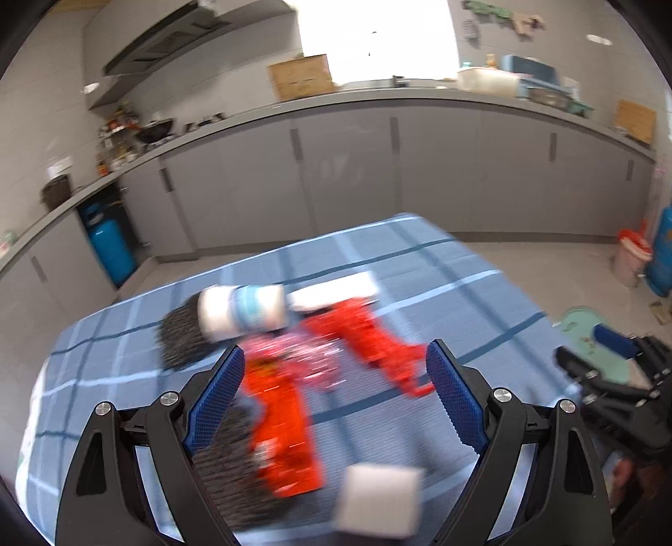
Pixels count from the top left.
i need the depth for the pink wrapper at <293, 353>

9.9 in

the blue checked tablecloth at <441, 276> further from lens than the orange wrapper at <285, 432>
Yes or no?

yes

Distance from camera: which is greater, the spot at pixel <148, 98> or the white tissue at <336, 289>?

the spot at pixel <148, 98>

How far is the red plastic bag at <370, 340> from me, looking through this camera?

9.9 in

